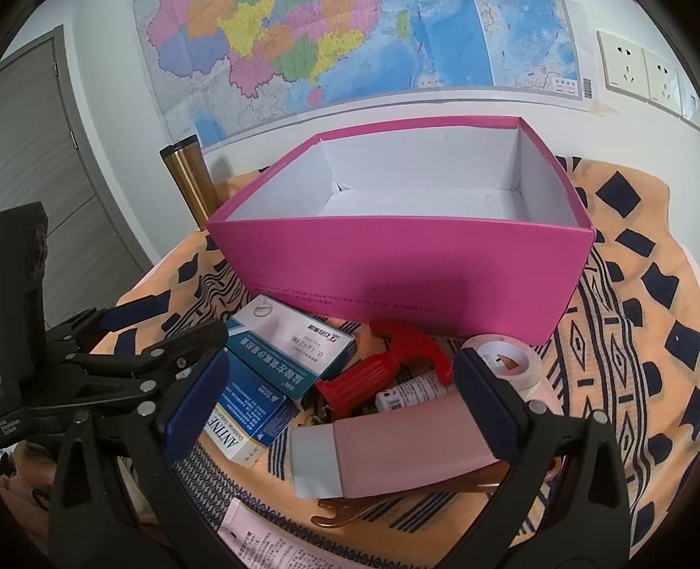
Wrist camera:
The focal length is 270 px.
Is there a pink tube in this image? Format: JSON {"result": true}
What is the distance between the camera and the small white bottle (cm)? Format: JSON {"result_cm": 14.6}
